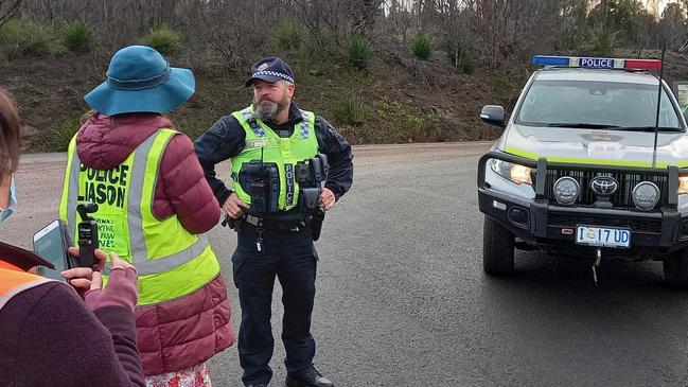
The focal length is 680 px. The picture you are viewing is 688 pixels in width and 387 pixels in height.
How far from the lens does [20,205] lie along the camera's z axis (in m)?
8.40

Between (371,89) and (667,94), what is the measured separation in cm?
1314

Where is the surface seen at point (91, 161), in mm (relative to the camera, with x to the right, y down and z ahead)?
(-976, -123, 2621)

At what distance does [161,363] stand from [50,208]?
635cm

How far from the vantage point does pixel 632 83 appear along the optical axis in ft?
21.6

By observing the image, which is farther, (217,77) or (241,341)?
(217,77)

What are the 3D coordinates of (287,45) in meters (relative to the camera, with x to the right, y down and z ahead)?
(-1.68, -4.44, 20.25)

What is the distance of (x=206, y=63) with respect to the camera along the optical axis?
18391 millimetres

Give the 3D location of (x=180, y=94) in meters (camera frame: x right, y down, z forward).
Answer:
(-0.65, -0.39, 2.71)

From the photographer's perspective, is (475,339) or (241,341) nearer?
(241,341)

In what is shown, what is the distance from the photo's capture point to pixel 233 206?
11.8 ft

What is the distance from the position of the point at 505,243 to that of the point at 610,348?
1.35 meters

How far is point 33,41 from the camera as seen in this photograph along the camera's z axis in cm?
1661

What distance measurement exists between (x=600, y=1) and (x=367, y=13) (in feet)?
52.2

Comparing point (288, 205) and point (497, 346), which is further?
point (497, 346)

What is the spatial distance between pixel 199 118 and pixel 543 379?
13.2m

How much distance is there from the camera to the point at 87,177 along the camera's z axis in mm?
2691

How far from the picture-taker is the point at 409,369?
4117 mm

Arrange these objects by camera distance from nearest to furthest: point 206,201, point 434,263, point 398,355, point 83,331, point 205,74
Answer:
point 83,331 → point 206,201 → point 398,355 → point 434,263 → point 205,74

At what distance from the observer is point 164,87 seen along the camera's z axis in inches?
106

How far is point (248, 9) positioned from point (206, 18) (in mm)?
1332

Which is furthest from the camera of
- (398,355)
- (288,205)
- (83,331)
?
(398,355)

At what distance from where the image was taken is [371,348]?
441 cm
